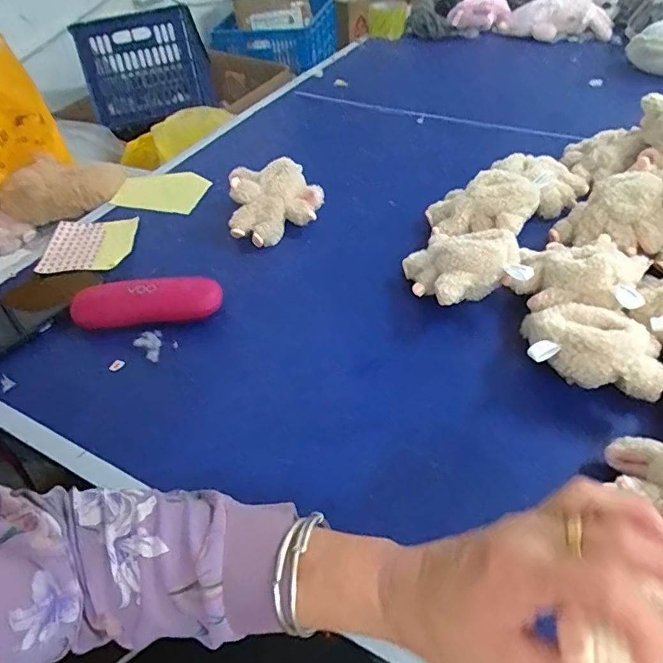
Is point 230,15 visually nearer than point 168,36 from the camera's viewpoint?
No

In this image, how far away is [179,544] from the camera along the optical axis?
30.4 cm

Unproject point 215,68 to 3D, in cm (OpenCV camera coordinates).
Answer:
(-43.3, -98.2, 187.5)

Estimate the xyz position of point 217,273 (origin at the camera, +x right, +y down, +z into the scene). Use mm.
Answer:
(-129, -65, 568)

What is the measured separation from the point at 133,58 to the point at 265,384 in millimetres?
1393

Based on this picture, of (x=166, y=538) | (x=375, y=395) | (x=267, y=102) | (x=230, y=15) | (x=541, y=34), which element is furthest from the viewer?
(x=230, y=15)

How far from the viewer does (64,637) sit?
288mm

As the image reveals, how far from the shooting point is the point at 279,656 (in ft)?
1.379

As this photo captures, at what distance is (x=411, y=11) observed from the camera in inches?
46.33

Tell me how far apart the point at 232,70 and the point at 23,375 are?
1.608m

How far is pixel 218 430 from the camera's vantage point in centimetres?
43.4

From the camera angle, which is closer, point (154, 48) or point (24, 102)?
point (24, 102)

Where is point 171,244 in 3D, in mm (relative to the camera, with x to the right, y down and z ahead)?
(-195, -106, 612)

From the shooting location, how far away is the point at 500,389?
443 mm

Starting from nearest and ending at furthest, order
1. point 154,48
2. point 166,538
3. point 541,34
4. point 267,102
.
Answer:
point 166,538 → point 267,102 → point 541,34 → point 154,48

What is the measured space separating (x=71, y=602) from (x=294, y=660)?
0.709 feet

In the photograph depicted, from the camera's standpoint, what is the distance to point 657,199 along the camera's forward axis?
50.3 cm

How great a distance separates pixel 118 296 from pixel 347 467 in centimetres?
28.6

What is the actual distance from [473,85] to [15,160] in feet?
2.692

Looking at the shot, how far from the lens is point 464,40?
1099 mm

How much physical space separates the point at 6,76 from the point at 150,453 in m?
0.474

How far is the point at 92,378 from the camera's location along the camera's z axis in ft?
1.577

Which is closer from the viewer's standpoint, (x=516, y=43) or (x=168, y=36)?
(x=516, y=43)
